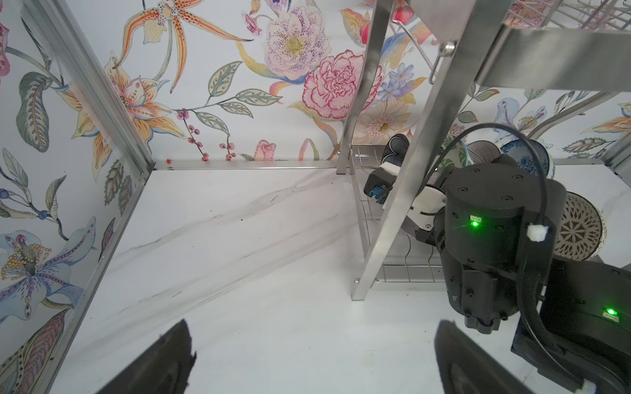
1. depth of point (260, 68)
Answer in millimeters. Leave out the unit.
461
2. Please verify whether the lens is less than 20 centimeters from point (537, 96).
No.
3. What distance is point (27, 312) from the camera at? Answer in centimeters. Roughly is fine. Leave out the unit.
34
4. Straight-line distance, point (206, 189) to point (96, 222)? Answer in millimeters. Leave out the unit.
198
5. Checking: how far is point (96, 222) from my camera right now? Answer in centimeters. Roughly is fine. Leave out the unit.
46
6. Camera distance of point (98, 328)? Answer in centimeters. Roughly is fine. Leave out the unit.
35
